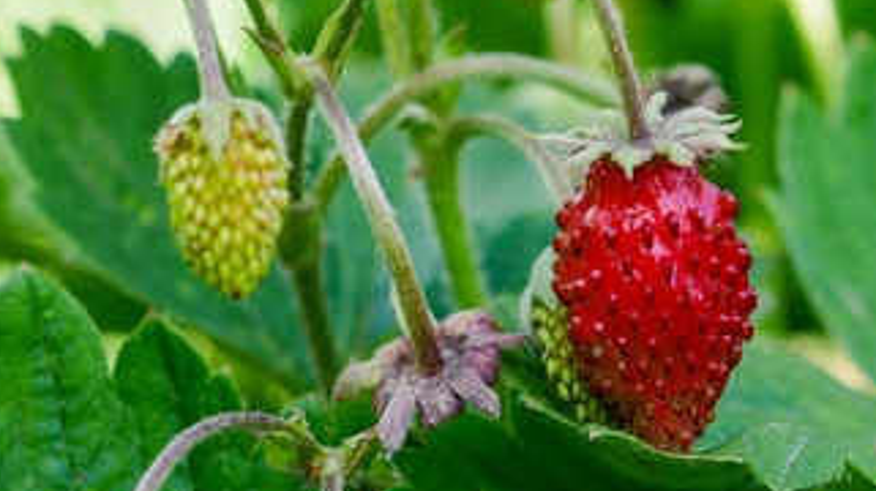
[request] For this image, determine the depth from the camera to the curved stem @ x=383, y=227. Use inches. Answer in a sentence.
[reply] Looking through the camera, the curved stem @ x=383, y=227 is about 6.6in away.
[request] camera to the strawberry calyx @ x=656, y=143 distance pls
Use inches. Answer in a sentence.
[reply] By my estimate, the strawberry calyx @ x=656, y=143 is 6.9in from the camera.
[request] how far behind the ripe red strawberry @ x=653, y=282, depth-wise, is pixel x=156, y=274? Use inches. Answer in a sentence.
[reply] Measured from the camera, pixel x=156, y=274 sits behind the ripe red strawberry @ x=653, y=282 by 1.6in.
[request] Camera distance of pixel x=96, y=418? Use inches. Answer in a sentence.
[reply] Pixel x=96, y=418 appears at a camera distance of 7.2in.
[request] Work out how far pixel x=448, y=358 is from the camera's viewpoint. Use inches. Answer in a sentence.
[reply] Pixel x=448, y=358 sits 6.8in from the camera.
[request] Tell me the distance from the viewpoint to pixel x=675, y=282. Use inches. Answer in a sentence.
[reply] Pixel x=675, y=282 has a depth from the camera of 6.7in.
